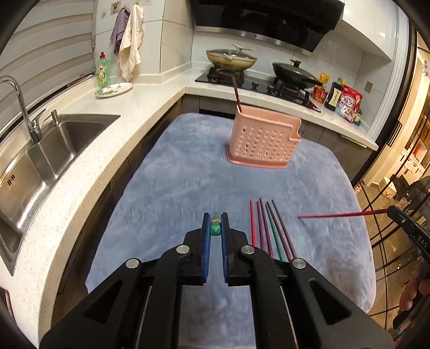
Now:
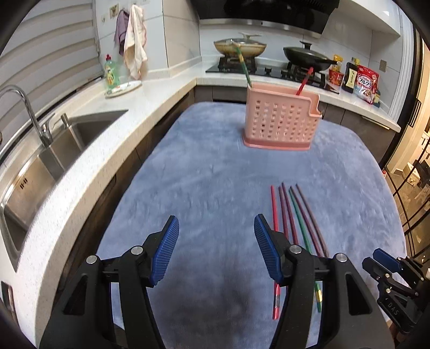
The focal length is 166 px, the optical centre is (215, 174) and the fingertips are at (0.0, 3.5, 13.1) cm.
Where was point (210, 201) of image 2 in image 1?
[198, 211]
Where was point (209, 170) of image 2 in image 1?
[197, 183]
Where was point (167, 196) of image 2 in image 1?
[160, 205]
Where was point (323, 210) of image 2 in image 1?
[295, 223]
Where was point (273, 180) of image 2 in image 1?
[252, 195]
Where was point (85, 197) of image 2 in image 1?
[84, 204]
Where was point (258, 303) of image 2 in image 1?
[240, 298]
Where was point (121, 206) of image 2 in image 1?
[116, 213]
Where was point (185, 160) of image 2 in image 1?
[175, 172]
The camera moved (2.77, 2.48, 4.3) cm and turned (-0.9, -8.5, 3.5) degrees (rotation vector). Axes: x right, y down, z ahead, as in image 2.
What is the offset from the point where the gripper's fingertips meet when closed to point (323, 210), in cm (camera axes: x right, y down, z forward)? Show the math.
Same point in image 1: (295, 223)
Lens distortion: too large to triangulate
Depth by eye ≈ 26.9 cm
Right of the camera ≈ 21.3 cm
Down from the camera ≈ 7.2 cm
From the fingertips = (right, down, depth) − fingertips = (21.3, 7.2, 26.9) − (0.0, 3.5, 13.1) = (21.3, 3.7, 13.8) cm
Between the fingers? no
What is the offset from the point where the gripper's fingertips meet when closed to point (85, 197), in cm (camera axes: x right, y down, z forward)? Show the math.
Same point in image 1: (84, 204)
Lens distortion: large, but it mostly cancels out here
Without the rotation = (84, 204) rotated by (0.9, 8.5, -3.5) degrees = (122, 205)
Parallax in x = 122 − 85 = 37 px
Pixels from centre = 122 − 215 = -93 px
Depth = (focal length × move right − pixels from centre × move ahead) ÷ parallax = (166 × 2.77 − (-93) × 4.3) ÷ 37 = (459.82 − (-399.9)) ÷ 37 = 859.72 ÷ 37 = 23.2 cm
Right of the camera ≈ -23.7 cm
Down from the camera ≈ 4.2 cm
From the fingertips = (right, down, depth) − fingertips = (-23.7, 4.2, 23.2) − (0.0, 3.5, 13.1) = (-23.7, 0.7, 10.1) cm
Between the fingers? no
